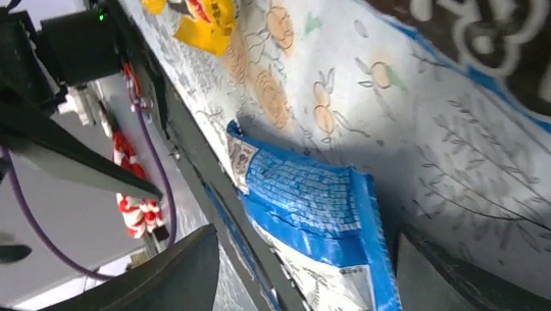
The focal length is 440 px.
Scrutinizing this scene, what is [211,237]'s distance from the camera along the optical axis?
13.4 cm

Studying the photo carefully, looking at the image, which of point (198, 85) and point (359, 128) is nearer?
point (359, 128)

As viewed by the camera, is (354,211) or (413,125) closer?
(413,125)

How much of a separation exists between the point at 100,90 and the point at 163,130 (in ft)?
1.885

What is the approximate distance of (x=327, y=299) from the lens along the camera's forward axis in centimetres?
23.4

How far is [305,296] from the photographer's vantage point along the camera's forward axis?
265 mm

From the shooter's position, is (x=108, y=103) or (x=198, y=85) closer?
(x=198, y=85)

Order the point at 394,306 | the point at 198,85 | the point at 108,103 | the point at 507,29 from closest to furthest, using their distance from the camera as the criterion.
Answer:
the point at 507,29, the point at 394,306, the point at 198,85, the point at 108,103

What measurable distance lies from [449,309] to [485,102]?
47 mm

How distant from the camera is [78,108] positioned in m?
1.437

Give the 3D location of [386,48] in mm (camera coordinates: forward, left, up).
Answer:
(121, -31, 30)

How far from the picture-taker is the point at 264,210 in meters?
0.191

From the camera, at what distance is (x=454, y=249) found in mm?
126

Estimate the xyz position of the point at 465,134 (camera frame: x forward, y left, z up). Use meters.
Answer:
(0.106, -0.047, 0.005)

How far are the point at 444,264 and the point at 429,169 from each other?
1.28 inches

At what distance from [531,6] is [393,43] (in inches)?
2.37

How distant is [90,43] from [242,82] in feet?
0.814

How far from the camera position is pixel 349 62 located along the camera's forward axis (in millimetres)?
139

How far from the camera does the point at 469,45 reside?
7.2cm

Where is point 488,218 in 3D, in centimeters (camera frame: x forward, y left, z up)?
(11.0, -5.5, -1.6)

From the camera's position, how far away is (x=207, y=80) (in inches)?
10.75

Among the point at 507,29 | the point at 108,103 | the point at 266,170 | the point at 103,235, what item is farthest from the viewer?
the point at 103,235
